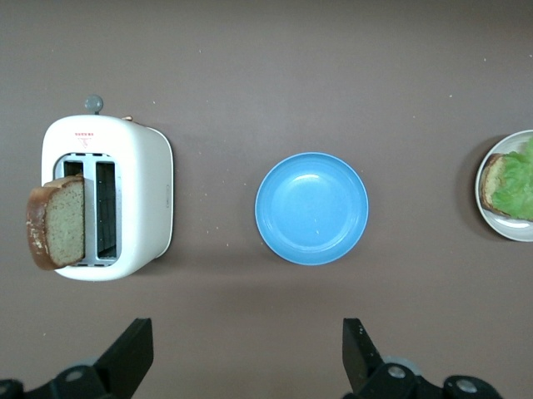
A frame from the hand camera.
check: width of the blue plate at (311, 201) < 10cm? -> nope
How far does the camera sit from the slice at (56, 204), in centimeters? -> 36.7cm
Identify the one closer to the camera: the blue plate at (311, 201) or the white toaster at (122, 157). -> the white toaster
